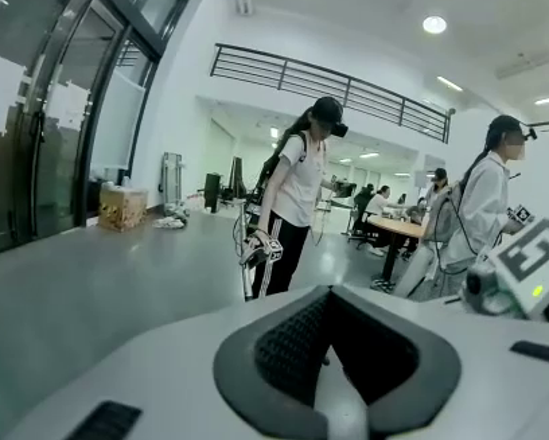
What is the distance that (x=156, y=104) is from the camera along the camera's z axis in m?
2.948

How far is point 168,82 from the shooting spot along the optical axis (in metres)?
2.953

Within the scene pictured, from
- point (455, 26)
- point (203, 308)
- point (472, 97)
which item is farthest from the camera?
point (472, 97)

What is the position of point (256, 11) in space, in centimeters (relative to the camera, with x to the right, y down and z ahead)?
(-81.3, -510.1, 365.9)

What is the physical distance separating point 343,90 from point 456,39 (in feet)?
11.384

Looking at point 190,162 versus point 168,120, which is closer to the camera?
point 168,120

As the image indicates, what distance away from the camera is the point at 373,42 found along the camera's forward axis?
11.829 feet

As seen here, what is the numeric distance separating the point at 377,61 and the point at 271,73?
9.069ft

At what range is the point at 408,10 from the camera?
2.462 metres

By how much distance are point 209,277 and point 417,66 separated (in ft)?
21.924

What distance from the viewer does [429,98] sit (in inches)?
158.21

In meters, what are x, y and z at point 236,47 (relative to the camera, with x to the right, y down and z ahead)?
(-1.111, -3.868, 3.816)

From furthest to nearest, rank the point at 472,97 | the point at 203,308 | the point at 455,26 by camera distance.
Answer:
the point at 472,97
the point at 455,26
the point at 203,308

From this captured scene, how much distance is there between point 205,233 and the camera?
3.404 meters

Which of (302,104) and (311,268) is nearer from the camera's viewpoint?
(311,268)

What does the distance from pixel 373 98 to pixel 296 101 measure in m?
1.927

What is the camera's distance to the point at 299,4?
3267 millimetres

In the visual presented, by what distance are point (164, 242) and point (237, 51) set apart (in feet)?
14.216

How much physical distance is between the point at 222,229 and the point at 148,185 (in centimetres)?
149.6

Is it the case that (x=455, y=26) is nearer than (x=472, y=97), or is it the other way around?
(x=455, y=26)

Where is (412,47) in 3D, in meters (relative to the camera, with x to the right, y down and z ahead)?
(3.339, -4.496, 3.310)

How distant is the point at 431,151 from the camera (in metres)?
4.155

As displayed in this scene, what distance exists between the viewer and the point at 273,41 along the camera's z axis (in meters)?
3.821
